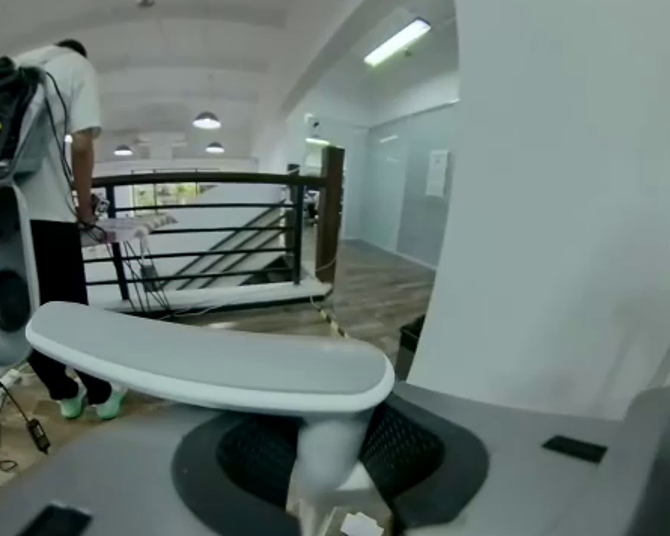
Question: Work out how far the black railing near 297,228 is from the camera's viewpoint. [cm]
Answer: 181 cm.

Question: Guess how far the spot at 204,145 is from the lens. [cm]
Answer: 600 cm.

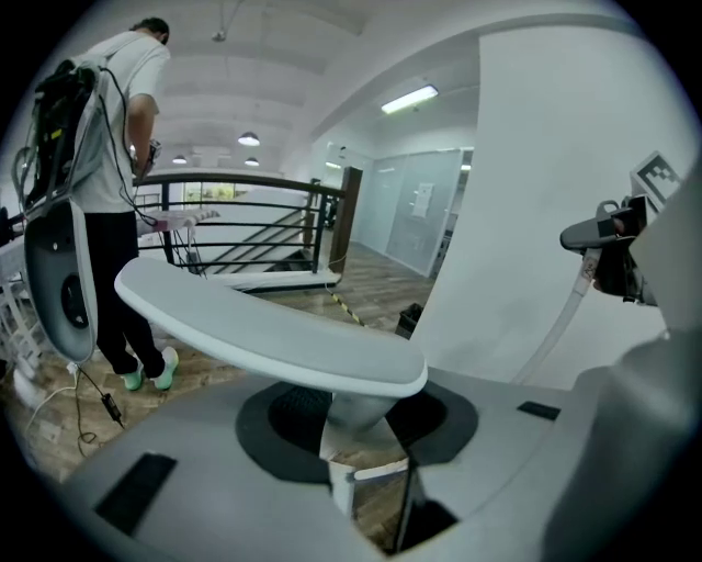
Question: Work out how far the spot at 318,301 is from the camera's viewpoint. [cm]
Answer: 154 cm.

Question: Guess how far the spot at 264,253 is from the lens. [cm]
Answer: 266 cm.

